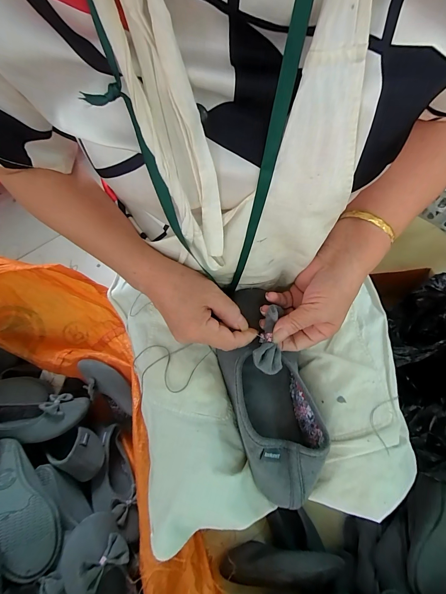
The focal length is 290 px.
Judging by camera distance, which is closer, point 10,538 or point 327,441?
point 327,441

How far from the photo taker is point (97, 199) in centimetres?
30.7

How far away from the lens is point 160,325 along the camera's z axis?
379 mm

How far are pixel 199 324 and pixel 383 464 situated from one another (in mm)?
242

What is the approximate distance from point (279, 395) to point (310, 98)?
0.989 feet

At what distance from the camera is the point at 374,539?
1.885ft

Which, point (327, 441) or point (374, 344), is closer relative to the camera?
point (327, 441)

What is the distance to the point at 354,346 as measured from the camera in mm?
355

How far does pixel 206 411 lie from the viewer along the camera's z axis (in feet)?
1.074

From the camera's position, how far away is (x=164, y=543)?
319 mm

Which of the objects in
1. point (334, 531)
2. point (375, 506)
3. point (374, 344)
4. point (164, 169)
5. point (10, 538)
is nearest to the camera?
point (164, 169)

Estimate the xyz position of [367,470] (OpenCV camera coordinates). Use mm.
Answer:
(150, 181, 298)

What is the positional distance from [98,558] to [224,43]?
686 millimetres

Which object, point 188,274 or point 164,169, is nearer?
point 164,169

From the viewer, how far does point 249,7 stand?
0.134m

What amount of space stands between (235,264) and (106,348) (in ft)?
1.885

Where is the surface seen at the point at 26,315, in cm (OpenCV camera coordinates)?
(-49.9, 4.6, 72.7)

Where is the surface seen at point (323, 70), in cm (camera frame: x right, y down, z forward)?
(5.2, -11.7, 14.8)

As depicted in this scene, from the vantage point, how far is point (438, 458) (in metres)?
0.512

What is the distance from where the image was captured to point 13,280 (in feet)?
2.287

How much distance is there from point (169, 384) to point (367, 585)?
1.890 ft

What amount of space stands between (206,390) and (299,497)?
0.146m

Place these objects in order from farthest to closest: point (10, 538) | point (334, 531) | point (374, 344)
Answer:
point (334, 531) → point (10, 538) → point (374, 344)
